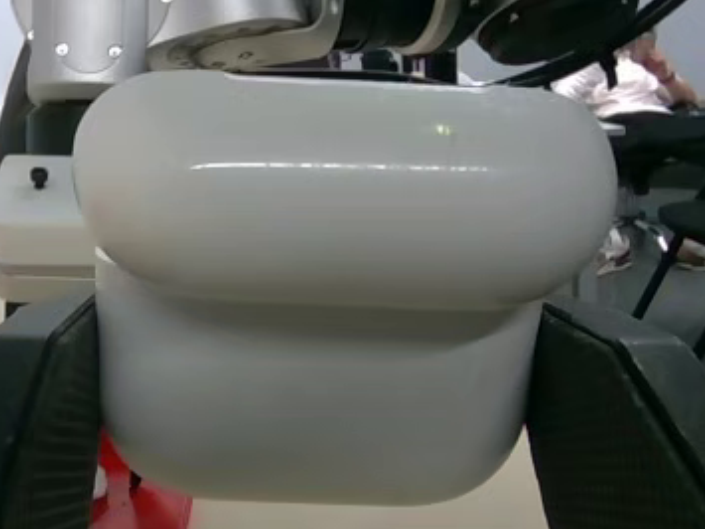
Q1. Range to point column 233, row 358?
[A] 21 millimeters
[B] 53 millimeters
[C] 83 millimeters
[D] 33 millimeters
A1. C

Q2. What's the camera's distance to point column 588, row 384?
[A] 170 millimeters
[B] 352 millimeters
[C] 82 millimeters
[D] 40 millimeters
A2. C

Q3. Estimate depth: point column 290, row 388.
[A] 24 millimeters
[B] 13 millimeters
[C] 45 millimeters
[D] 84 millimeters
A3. D

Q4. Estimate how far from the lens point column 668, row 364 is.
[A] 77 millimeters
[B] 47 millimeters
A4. A

